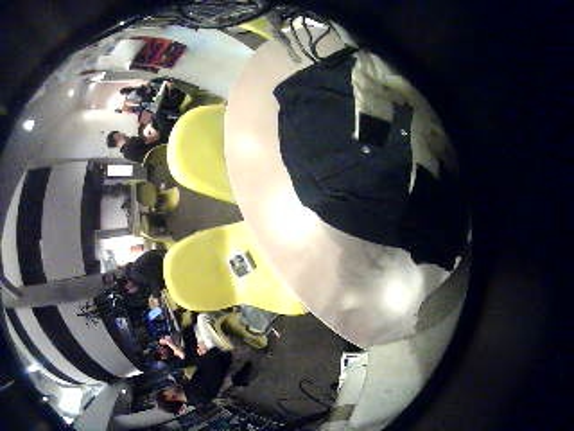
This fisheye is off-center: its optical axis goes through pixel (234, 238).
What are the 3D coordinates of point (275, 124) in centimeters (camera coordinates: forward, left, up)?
(21.2, -8.4, 23.1)

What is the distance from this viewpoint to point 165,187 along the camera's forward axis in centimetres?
301.4

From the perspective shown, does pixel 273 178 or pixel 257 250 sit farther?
pixel 257 250

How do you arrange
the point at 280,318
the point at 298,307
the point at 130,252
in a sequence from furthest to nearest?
the point at 130,252
the point at 280,318
the point at 298,307

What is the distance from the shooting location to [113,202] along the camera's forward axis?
4.810 meters

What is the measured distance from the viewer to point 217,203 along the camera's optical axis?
1.647 metres

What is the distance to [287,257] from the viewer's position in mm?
237

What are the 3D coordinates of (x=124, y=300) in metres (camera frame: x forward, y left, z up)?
(3.787, 3.998, -2.273)

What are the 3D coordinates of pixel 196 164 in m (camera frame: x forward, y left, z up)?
(0.434, 0.133, 0.268)

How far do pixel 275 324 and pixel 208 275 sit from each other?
0.963 m

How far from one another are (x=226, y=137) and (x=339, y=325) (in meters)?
0.494

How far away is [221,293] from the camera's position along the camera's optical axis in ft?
2.507

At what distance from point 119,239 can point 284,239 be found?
8273 mm

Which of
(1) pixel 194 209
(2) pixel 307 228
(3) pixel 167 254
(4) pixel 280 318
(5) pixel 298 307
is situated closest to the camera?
(2) pixel 307 228

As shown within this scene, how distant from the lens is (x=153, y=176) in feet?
13.118

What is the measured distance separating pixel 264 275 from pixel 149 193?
7.654ft

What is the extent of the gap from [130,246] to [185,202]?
618.0cm

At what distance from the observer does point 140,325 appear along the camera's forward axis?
4.526 meters

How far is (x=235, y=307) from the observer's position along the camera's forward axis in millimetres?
1477

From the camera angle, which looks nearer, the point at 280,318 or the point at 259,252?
the point at 259,252

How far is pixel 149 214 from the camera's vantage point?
298.3cm

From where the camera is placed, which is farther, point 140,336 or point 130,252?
point 130,252

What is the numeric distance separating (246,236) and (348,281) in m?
0.588
